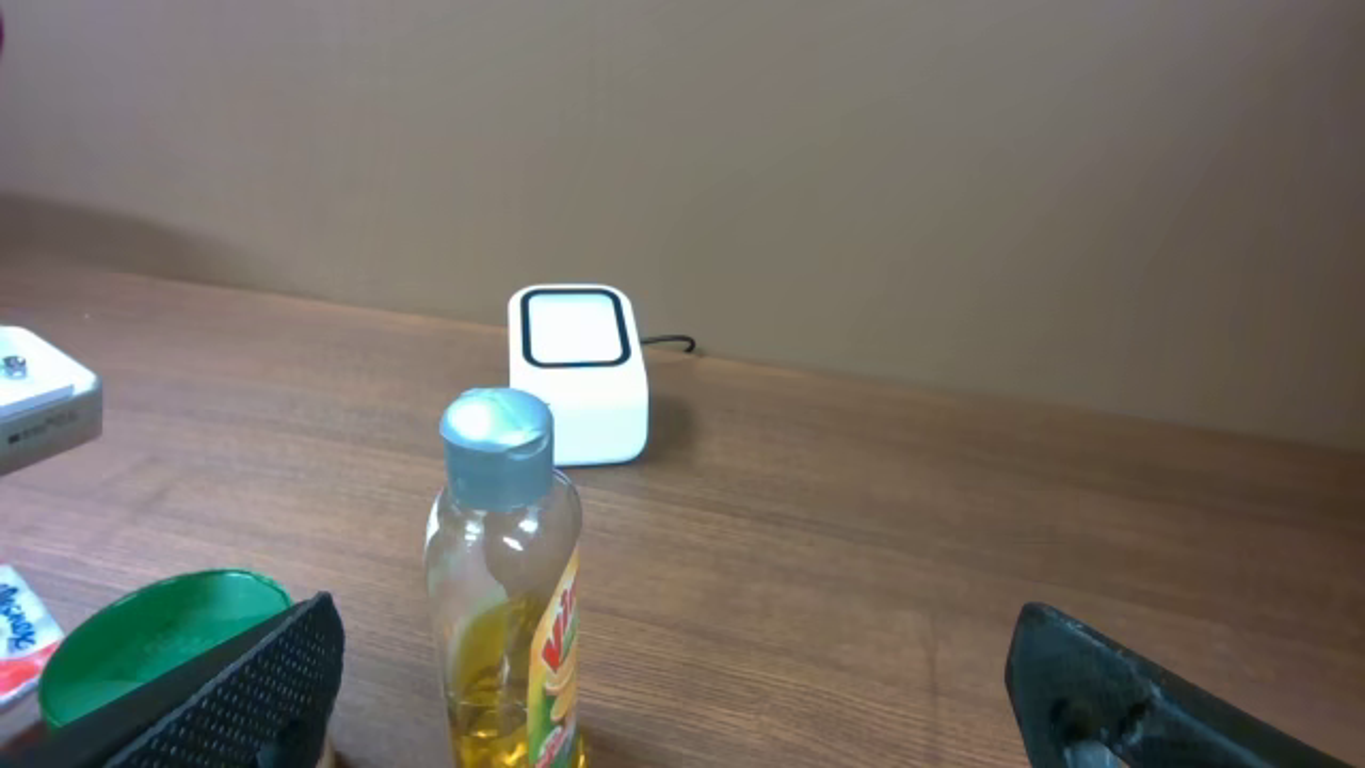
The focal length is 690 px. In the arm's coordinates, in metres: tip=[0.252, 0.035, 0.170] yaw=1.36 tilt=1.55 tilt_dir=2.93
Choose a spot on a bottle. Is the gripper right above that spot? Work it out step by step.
Bottle: pixel (504, 525)
Going straight down, the gripper lands: below the picture
Gap right in the picture ≈ -0.046 m
Gap up in the picture ≈ 0.088 m
Picture right, in the arm's axes = (cos(yaw), sin(yaw)) = (cos(1.36), sin(1.36)) = (0.209, 0.978)
Picture up, in the arm's axes = (-sin(yaw), cos(yaw)) = (-0.978, 0.209)
Move = gap right · picture right + gap up · picture up = -0.046 · (0.209, 0.978) + 0.088 · (-0.978, 0.209) = (-0.096, -0.027) m
Goal = tip + move = (0.252, 0.035) + (-0.096, -0.027) = (0.156, 0.008) m
Length of the move = √((-0.096)² + (-0.027)²) = 0.100 m
Lined up (within 0.02 m)? 0.100 ≥ 0.02, so no
